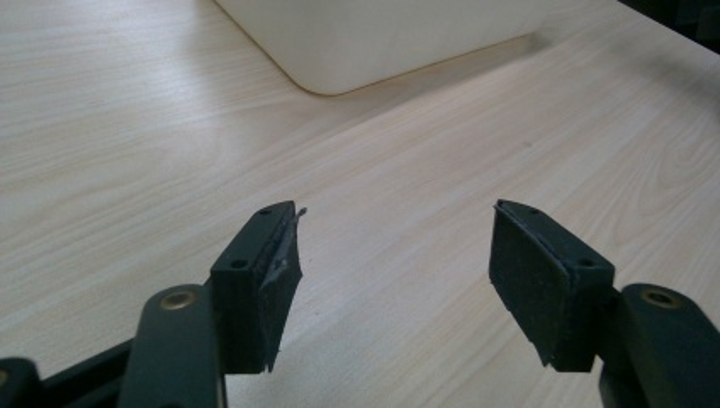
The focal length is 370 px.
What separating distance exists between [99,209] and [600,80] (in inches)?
15.71

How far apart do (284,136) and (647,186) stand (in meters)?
0.250

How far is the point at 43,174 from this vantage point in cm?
16.3

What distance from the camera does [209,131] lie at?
199 mm

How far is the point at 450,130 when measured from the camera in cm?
24.4

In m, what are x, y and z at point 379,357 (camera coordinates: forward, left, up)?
(0.146, -0.008, -0.062)

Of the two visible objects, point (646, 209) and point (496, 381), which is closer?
point (496, 381)

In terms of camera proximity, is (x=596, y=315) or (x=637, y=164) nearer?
(x=596, y=315)

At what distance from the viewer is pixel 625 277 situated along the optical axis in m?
0.198

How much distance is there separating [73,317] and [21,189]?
6.7 centimetres

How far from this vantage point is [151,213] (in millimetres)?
163

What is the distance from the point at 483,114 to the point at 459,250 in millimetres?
122

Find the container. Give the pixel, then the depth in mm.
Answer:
[374,43], 218 mm

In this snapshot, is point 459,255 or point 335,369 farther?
point 459,255

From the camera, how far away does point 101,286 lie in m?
0.140

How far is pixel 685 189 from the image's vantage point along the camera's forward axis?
261 mm

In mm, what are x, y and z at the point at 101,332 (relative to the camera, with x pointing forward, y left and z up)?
(131, 93, -46)

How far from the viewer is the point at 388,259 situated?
17.4cm
